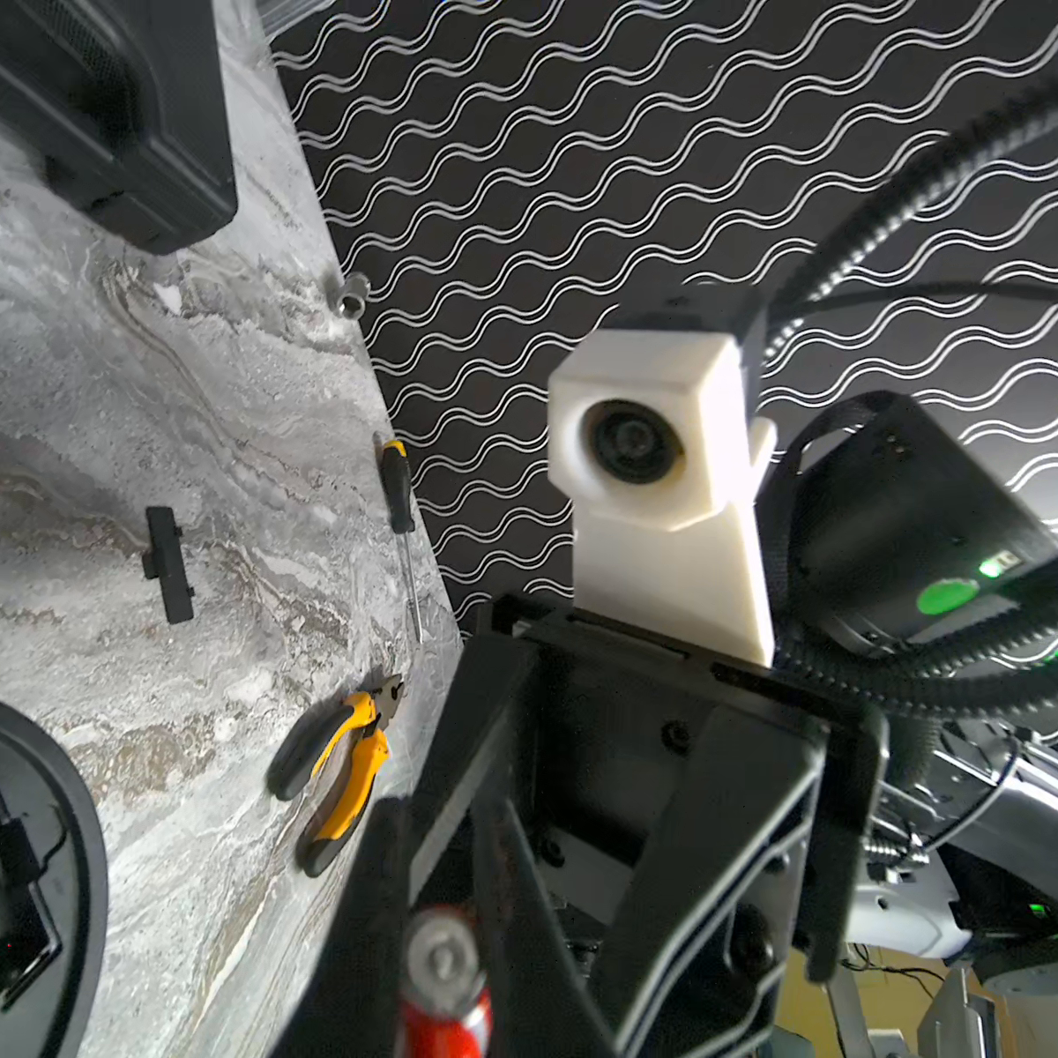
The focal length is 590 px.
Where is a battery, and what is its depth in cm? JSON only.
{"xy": [446, 990], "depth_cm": 7.7}
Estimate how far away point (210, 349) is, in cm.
38.0
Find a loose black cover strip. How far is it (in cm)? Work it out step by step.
Location: (169, 577)
Edge pixels: (154, 506), (175, 623)
Size in pixels = √((175 − 154)² + (623 − 506)²) = 119 px
Actual size ≈ 5.6 cm
Depth = focal length × actual size ÷ size in pixels = 590 × 5.6 ÷ 119 = 27.8 cm
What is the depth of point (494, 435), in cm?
67.3
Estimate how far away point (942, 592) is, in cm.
16.1
